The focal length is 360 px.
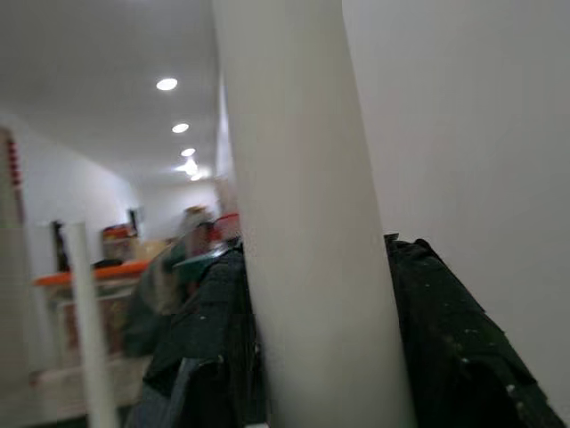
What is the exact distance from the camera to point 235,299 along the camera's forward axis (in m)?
0.067

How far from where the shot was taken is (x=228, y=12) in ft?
0.234

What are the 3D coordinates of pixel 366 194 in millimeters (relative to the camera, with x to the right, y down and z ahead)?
(16, -3, 72)

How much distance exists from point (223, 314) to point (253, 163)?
28 millimetres

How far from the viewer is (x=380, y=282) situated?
6.9 centimetres

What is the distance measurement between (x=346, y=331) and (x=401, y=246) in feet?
0.096

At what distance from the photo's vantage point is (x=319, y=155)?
0.219ft

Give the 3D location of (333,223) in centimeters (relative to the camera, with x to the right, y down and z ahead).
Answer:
(0.8, 0.3, 6.7)

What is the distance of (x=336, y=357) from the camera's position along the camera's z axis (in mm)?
64

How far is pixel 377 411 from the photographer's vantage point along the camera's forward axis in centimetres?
6.4

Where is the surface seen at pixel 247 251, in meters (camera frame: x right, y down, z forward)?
(-0.008, 0.009, 0.073)

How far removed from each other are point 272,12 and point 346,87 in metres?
0.020

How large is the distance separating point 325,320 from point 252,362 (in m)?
0.017

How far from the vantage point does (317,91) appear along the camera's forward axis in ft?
0.222

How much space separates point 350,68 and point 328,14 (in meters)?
0.011

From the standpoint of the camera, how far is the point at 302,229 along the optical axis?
2.62 inches

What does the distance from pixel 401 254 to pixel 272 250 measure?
3.0 centimetres

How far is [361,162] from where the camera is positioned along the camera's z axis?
0.071m
